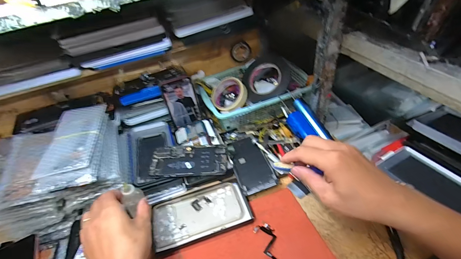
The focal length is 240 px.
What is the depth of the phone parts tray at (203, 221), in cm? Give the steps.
Edge pixels: (153, 232), (248, 200)
True span across the line of sight ≈ 18.9 cm
Span in the image = √((248 − 153)² + (232 − 200)²) = 100 px
Depth = focal length × true span ÷ span in the image = 240 × 18.9 ÷ 100 = 45.4 cm
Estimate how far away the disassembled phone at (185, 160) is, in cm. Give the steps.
Edge pixels: (150, 163), (231, 161)
True span across the line of sight ≈ 17.0 cm
Span in the image = √((231 − 150)² + (163 − 161)²) = 81 px
Depth = focal length × true span ÷ span in the image = 240 × 17.0 ÷ 81 = 50.4 cm
